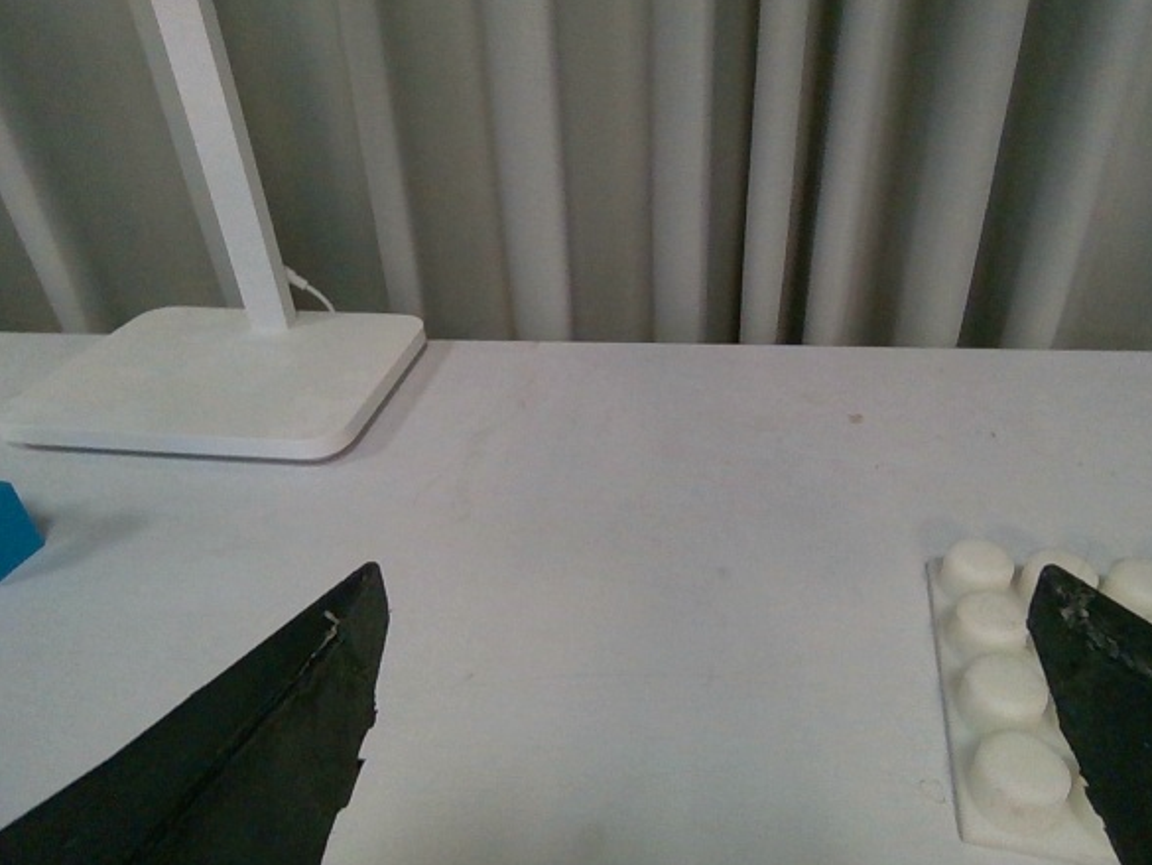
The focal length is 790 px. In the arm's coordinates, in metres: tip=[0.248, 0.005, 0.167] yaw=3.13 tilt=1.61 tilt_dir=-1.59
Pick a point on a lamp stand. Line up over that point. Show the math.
Lamp stand: at (217, 381)
Spot straight below the gripper: below the image
Error right in the image ≈ -0.257 m
Error up in the image ≈ 0.339 m
Image right, in the arm's axes = (cos(yaw), sin(yaw)) = (cos(3.13), sin(3.13)) = (-1.000, 0.012)
Image up, in the arm's axes = (-sin(yaw), cos(yaw)) = (-0.012, -1.000)
Move = error right × image right + error up × image up = -0.257 × (-1.000, 0.012) + 0.339 × (-0.012, -1.000) = (0.253, -0.342) m
Goal = tip + move = (0.248, 0.005) + (0.253, -0.342) = (0.501, -0.337) m
Distance to move = √(0.253² + (-0.342)²) = 0.425 m
Lined up to begin with (within 0.02 m)? 0.425 ≥ 0.02, so no
